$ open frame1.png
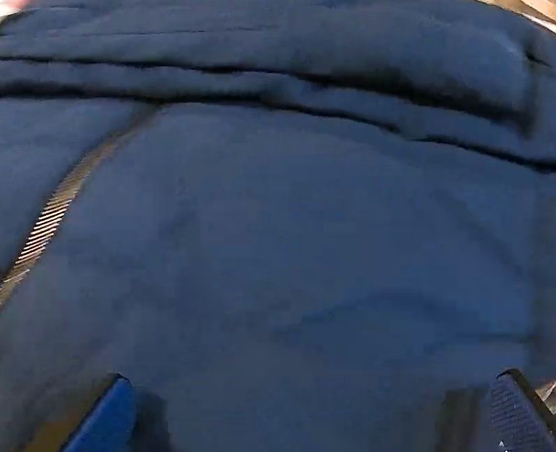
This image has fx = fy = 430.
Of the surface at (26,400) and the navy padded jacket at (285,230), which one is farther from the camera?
The navy padded jacket at (285,230).
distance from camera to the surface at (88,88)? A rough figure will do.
About 21 cm.
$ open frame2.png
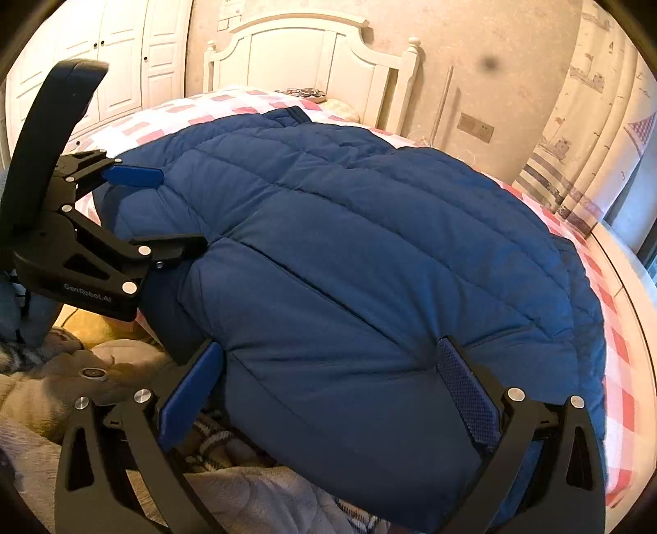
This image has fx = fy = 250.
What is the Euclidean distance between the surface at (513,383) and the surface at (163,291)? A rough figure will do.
About 19 cm.
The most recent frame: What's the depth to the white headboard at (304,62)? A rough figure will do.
About 101 cm.
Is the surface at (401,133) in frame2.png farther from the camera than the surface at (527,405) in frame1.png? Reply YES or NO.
YES.
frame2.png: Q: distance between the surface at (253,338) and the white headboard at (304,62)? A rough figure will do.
About 146 cm.
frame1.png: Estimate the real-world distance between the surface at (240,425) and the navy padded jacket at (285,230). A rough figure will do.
About 6 cm.
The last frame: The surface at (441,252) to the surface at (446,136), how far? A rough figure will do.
About 116 cm.
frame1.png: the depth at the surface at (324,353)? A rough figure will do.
About 11 cm.
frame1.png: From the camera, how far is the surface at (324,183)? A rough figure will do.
About 15 cm.
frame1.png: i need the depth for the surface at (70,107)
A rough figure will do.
About 21 cm.
